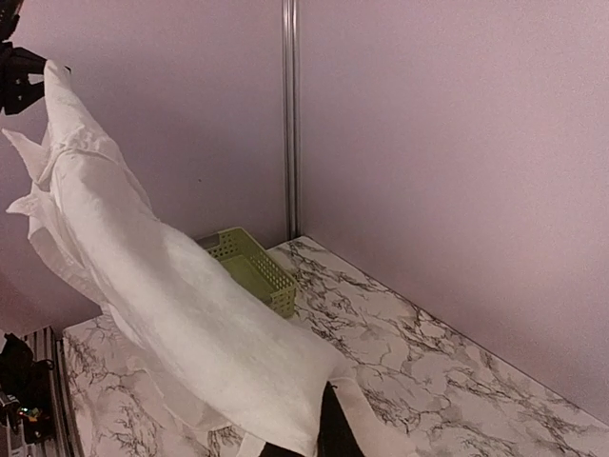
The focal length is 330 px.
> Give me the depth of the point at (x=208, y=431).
41.7 centimeters.
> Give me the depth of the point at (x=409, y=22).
47.2 centimeters.
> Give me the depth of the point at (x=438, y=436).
40.1 centimeters.
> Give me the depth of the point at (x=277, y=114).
79.4 centimeters.
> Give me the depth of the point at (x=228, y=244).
82.5 centimeters.
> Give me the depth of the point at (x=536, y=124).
36.9 centimeters.
